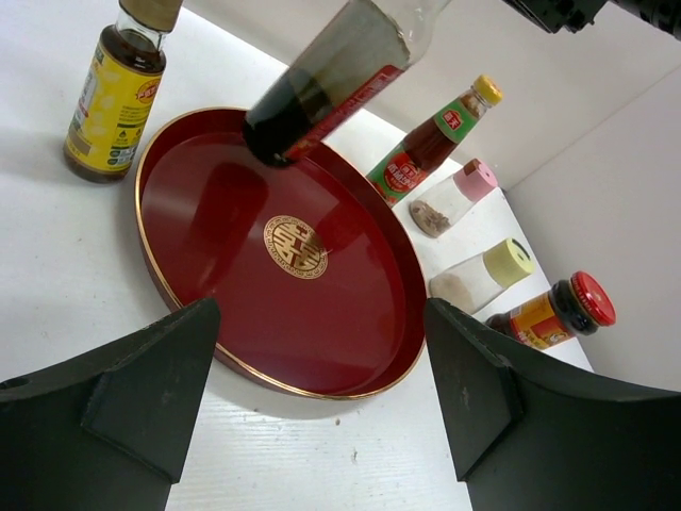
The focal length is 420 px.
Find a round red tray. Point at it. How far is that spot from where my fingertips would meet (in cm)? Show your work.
Where the fingertips would meet: at (319, 307), depth: about 14.9 cm
Round red tray: at (351, 319), depth: about 38.7 cm
Forward = object depth - fingertip depth = 38.7 - 14.9 = 23.8 cm
Right of the fingertips: about 2.2 cm
Down from the fingertips: about 3.8 cm
Distance = sqrt(forward^2 + right^2 + down^2) = sqrt(23.8^2 + 2.2^2 + 3.8^2) = 24.2 cm
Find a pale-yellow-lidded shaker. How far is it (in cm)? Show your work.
Pixel: (484, 276)
Edge pixels: (469, 258), (495, 297)
Size in pixels = sqrt((495 - 469)^2 + (297 - 258)^2) = 47 px
Real size: about 5.2 cm
Depth = focal length * real size / size in pixels = 420 * 5.2 / 47 = 46.5 cm
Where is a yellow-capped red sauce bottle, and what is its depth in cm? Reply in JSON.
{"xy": [431, 144], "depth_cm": 45.4}
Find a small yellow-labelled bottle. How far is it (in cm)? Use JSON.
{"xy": [112, 91], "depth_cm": 24.8}
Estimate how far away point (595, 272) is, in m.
0.777
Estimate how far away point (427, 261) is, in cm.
53.8
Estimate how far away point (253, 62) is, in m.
0.533
